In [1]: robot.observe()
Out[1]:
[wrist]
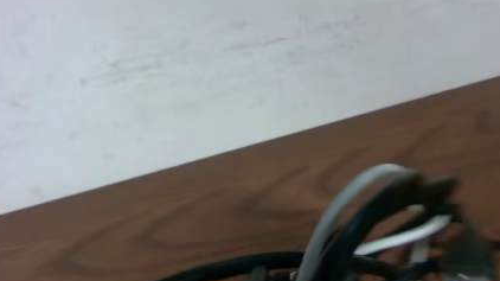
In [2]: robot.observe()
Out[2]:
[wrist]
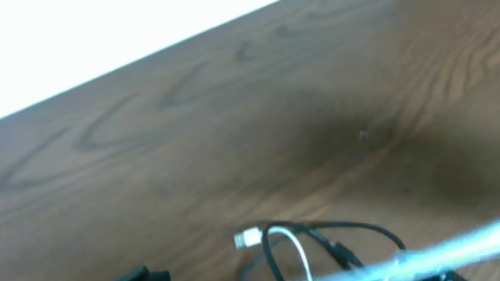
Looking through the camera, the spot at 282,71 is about 553 millimeters away.
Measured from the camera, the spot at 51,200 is 415 millimeters away.
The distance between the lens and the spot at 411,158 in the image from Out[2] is 442 millimeters.
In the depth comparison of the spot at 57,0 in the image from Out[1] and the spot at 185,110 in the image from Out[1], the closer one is the spot at 57,0 in the image from Out[1].
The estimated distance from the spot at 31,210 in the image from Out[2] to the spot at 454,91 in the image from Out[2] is 541 millimeters.
